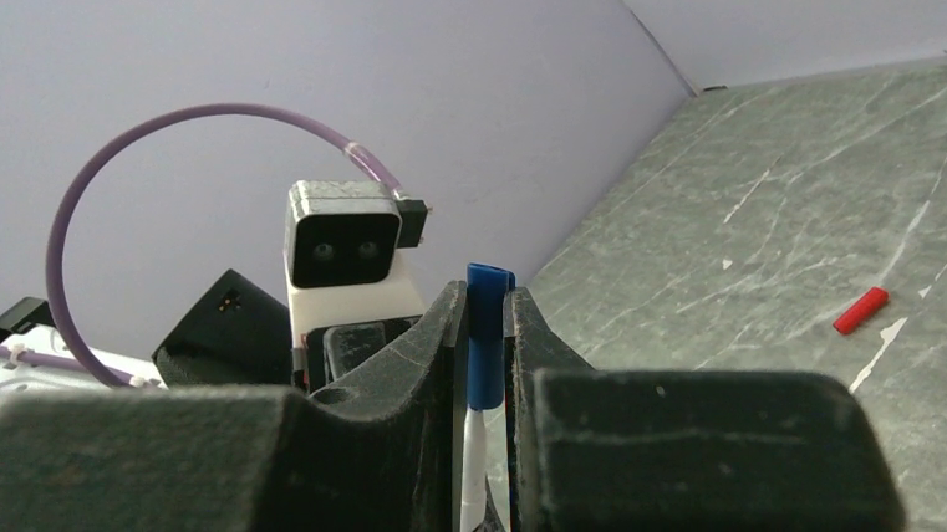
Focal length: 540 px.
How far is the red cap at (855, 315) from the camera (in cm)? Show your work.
Physical size ≈ 4.4 cm
Endpoints: (838, 331), (885, 290)
Size in the image = √((885 − 838)² + (331 − 290)²) = 62 px
Distance from the camera = focal length × physical size ÷ size in the image = 540 × 4.4 ÷ 62 = 38.3 cm
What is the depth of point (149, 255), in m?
0.671
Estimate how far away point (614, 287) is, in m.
0.652
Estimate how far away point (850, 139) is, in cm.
53.1
